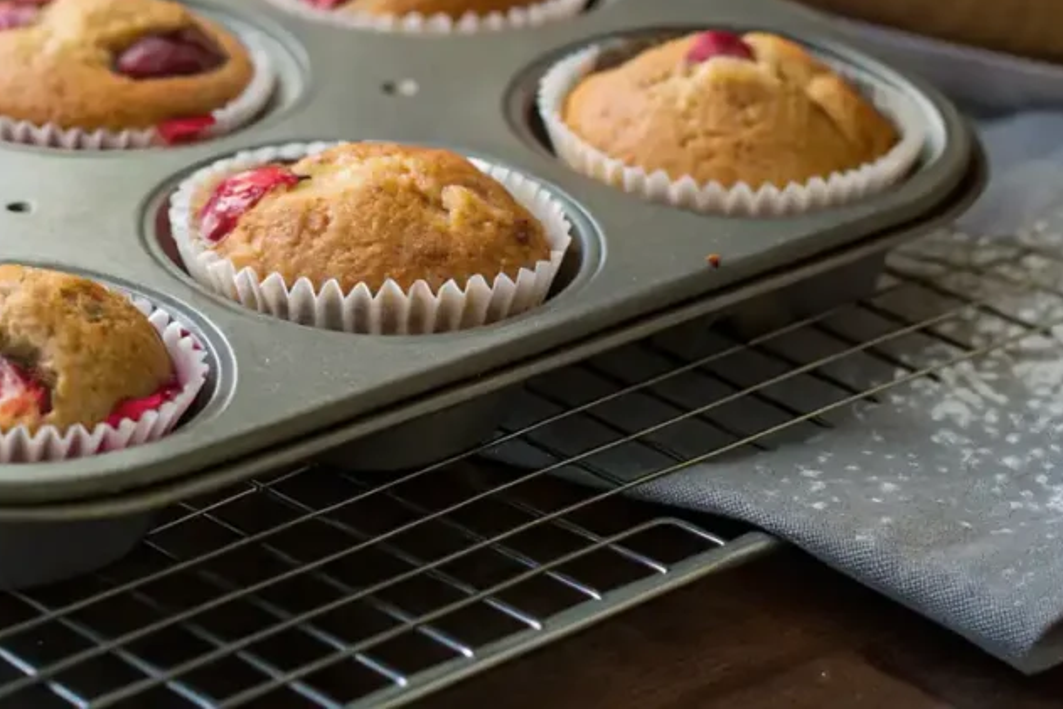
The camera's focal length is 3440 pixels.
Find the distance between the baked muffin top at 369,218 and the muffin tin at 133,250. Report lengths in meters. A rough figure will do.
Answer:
Around 0.04 m.
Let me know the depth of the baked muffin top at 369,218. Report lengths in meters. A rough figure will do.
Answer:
Around 0.62 m.
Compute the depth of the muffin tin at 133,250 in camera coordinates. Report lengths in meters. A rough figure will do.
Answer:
Around 0.63 m.
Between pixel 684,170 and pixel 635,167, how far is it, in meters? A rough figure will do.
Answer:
Around 0.01 m.
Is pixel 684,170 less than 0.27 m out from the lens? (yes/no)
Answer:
No.
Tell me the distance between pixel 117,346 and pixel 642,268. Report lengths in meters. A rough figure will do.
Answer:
Around 0.10 m.
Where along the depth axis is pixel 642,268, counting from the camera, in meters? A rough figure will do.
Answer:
Around 0.62 m.
